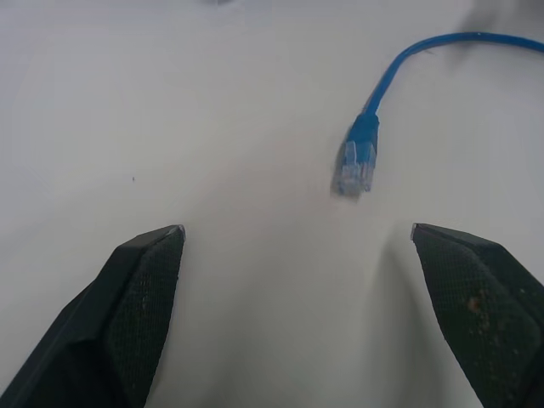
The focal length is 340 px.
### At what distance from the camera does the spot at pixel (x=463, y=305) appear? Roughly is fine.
About 7 centimetres

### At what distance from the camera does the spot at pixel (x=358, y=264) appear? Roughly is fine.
About 11 centimetres

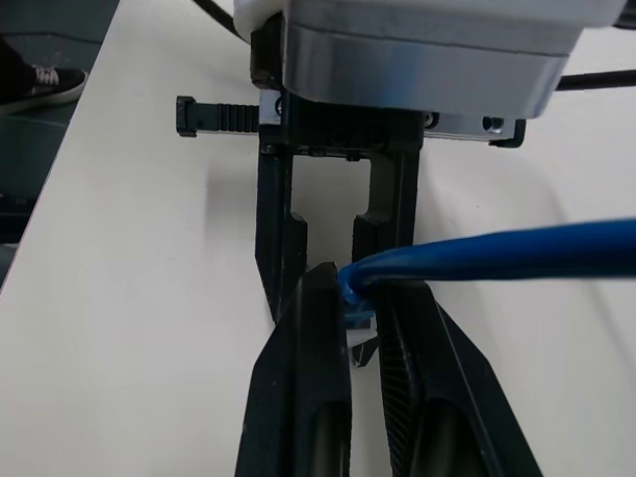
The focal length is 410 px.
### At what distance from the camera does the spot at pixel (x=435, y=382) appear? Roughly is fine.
About 6 centimetres

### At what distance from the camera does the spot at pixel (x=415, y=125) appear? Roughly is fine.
About 12 centimetres

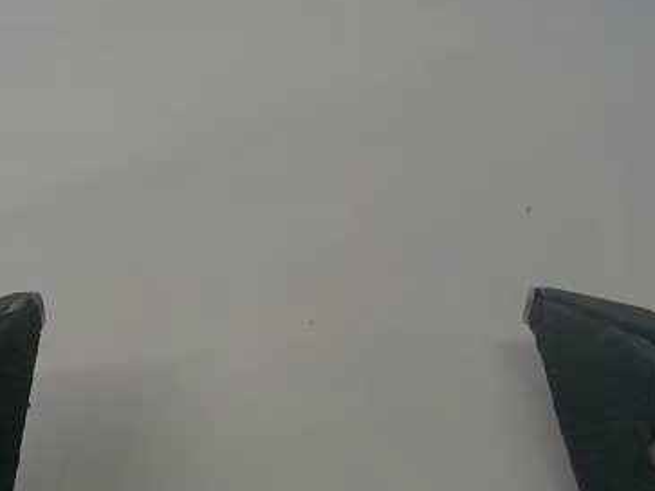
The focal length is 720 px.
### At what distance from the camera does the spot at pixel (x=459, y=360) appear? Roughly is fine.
About 12 centimetres

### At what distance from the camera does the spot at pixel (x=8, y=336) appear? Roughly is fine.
About 8 centimetres

